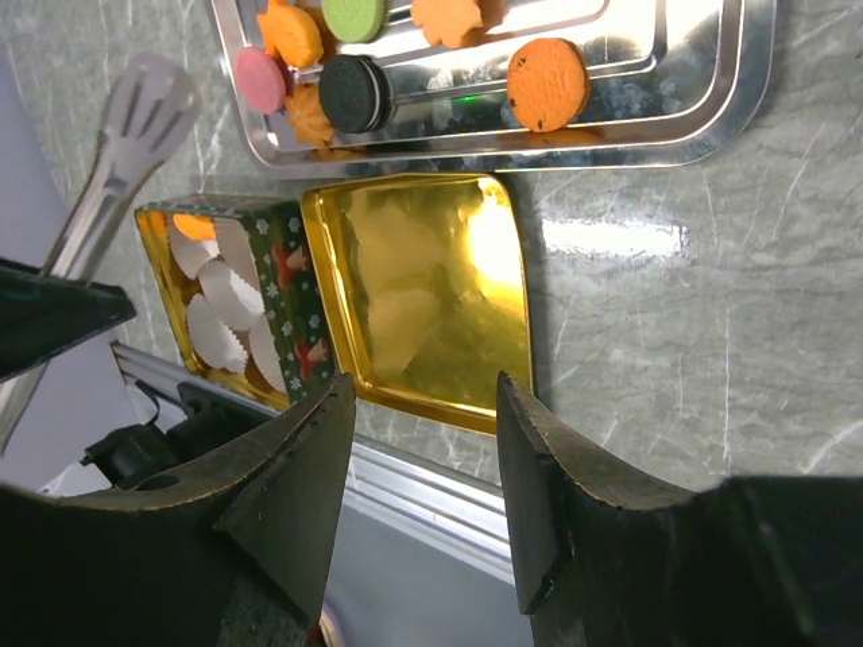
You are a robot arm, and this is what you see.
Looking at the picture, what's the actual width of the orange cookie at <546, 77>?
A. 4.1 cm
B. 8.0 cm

A

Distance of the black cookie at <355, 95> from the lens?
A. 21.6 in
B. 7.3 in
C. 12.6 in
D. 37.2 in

C

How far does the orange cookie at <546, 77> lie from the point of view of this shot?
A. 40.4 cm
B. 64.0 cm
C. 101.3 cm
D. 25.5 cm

D

